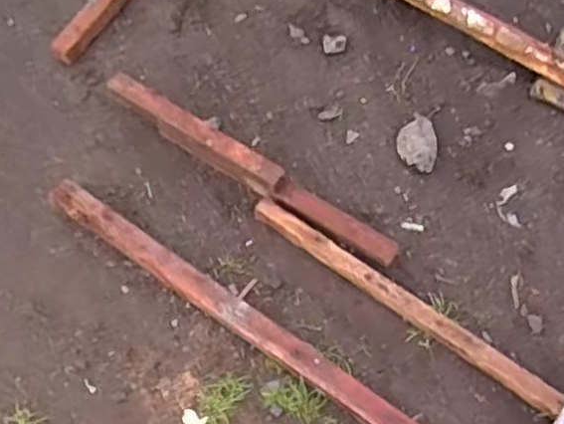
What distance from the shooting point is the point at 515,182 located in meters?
1.426

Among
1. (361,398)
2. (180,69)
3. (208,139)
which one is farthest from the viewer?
(180,69)

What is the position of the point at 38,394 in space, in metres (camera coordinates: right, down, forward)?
(-0.444, 0.337, 1.315)

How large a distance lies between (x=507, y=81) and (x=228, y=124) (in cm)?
60.5

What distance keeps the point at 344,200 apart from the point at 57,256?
576 millimetres

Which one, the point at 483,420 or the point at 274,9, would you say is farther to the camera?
the point at 274,9

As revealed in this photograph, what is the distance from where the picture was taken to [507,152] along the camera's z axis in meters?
1.457

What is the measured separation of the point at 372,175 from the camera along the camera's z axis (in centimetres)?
147.3

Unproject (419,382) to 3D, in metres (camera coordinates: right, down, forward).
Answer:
(0.258, 0.321, 1.286)

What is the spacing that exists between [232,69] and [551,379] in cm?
92.0

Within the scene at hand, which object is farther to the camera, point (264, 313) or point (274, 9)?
point (274, 9)

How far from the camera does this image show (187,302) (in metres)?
1.370

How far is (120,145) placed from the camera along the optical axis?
150.8cm

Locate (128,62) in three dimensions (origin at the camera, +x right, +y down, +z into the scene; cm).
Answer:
(-32.6, -31.9, 160.1)

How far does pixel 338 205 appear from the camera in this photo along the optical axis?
1.432 meters

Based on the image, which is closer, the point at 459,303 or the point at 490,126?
the point at 459,303

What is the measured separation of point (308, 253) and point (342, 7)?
0.581 m

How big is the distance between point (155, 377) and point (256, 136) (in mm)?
536

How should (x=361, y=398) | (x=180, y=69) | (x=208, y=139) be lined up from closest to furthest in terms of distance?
(x=361, y=398) → (x=208, y=139) → (x=180, y=69)

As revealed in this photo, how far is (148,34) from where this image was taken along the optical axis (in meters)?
1.612

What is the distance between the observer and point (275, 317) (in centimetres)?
135.6

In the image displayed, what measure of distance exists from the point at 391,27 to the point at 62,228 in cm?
82.8

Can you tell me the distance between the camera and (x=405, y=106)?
1.545 metres
